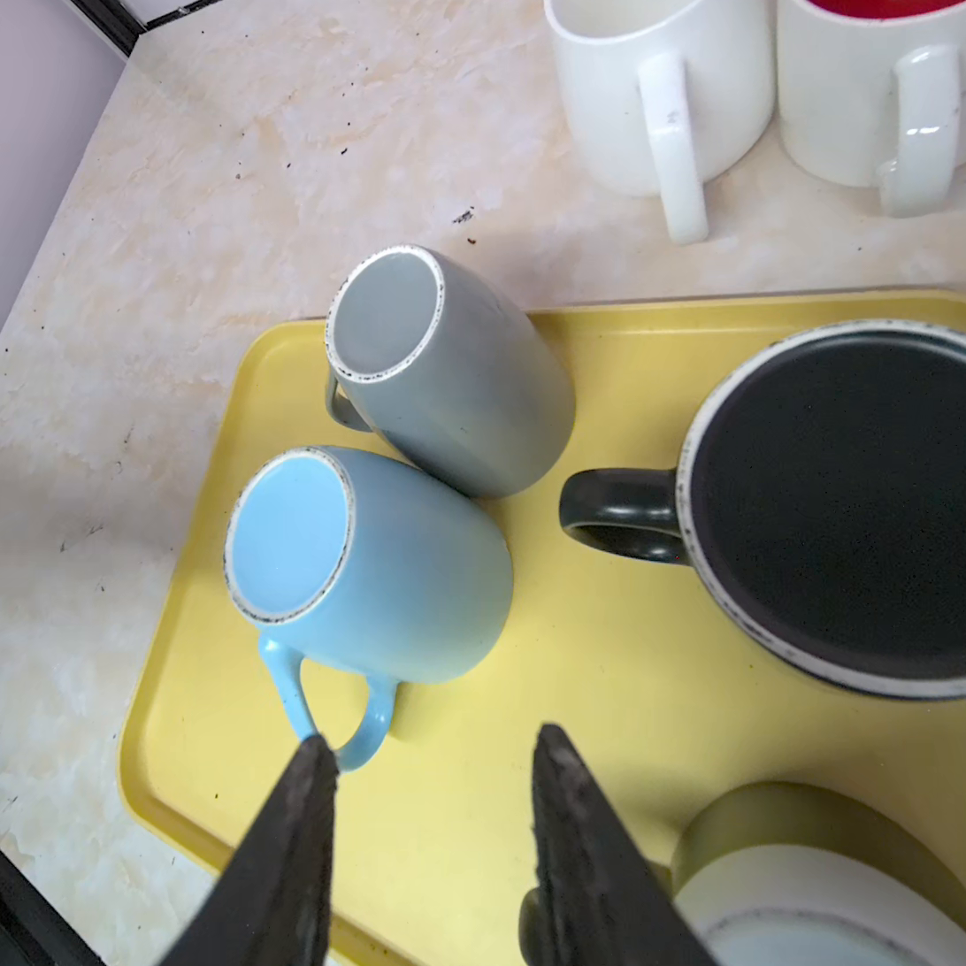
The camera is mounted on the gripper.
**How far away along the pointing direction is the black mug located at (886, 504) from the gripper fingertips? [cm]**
4.8 centimeters.

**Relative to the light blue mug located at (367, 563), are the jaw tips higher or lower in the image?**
Lower.

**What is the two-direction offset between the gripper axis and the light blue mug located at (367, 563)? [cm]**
Left: 2.2 centimeters, down: 3.5 centimeters.

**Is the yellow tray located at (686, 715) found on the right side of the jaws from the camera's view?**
Yes.

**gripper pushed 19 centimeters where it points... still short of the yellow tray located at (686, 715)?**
No.

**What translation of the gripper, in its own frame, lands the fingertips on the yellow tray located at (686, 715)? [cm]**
Right: 9.2 centimeters, down: 9.7 centimeters, forward: 8.9 centimeters.

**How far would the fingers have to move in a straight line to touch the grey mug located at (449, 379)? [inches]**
5.2 inches.

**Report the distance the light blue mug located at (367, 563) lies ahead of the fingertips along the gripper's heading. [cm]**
9.1 centimeters.

